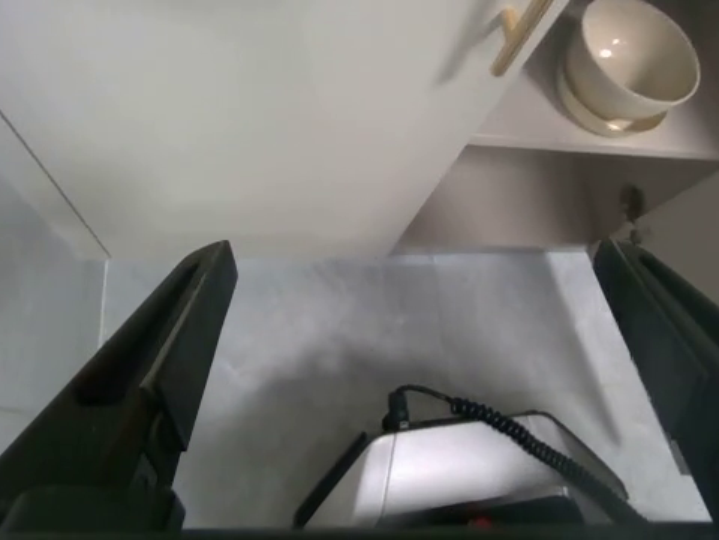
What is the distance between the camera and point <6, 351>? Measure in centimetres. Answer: About 47.1 cm.
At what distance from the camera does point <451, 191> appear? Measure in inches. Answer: About 33.0 in.
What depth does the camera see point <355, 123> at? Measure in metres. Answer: About 0.424 m.
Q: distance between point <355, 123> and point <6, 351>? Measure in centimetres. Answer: About 39.1 cm.
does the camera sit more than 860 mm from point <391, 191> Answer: Nope.
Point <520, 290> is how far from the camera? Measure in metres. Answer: About 0.944 m.
